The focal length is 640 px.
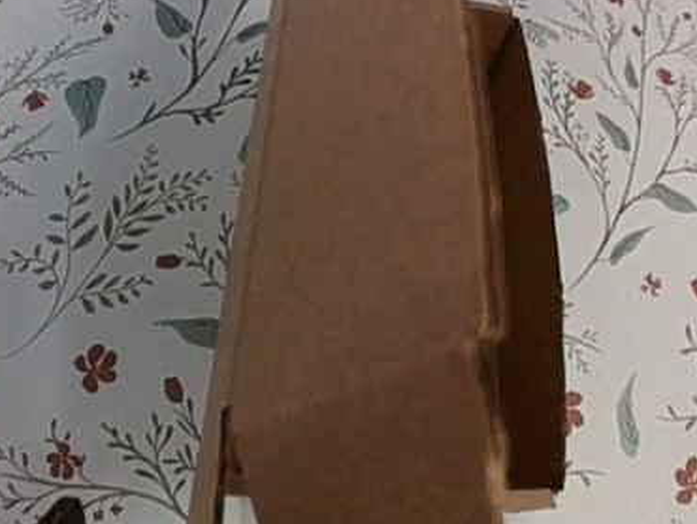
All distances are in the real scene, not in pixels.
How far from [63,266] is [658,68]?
0.988ft

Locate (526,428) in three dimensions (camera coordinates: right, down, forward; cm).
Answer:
(5.2, 4.8, 17.9)

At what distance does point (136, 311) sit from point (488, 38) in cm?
16.9

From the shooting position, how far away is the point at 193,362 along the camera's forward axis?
0.219 m

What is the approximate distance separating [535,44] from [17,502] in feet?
0.988

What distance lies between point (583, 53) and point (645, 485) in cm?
20.3

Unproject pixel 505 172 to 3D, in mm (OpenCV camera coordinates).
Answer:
(56, -31, 223)

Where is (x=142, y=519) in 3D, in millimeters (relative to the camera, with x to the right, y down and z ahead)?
(-66, 87, 195)

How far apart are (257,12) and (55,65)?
0.330ft

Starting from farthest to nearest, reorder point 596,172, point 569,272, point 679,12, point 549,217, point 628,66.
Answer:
1. point 679,12
2. point 628,66
3. point 596,172
4. point 569,272
5. point 549,217

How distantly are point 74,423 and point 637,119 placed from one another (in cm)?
27.8

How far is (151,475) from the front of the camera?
202 mm

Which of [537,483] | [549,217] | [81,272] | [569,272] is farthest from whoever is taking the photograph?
[569,272]

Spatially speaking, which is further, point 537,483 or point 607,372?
point 607,372

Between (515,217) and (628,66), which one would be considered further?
(628,66)

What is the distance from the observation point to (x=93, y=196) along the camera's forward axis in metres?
0.242

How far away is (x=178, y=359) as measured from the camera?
0.219 metres

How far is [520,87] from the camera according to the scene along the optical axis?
0.227 meters

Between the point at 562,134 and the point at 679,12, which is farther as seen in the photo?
the point at 679,12

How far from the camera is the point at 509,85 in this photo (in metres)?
0.232

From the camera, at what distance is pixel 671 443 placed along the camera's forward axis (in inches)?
8.79

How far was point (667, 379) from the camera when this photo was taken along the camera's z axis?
23.4 centimetres

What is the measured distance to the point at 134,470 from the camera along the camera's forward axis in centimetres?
20.2
